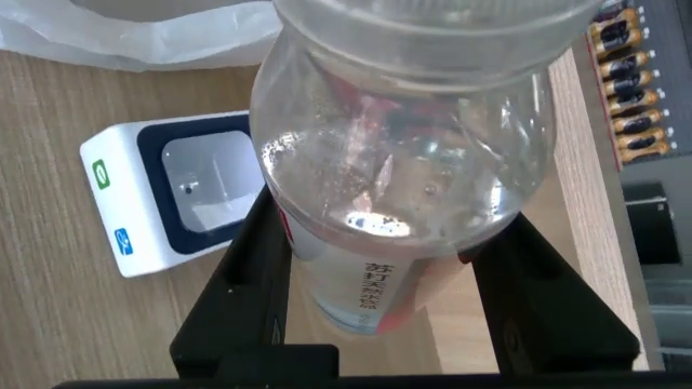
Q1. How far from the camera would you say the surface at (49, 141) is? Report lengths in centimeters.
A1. 22.7 cm

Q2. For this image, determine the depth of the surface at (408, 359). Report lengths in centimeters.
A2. 48.2 cm

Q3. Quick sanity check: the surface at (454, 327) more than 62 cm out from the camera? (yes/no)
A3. no

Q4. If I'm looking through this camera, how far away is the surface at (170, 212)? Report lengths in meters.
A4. 0.222 m

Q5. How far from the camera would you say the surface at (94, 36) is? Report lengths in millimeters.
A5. 201 mm

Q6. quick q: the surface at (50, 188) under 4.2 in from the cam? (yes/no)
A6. no

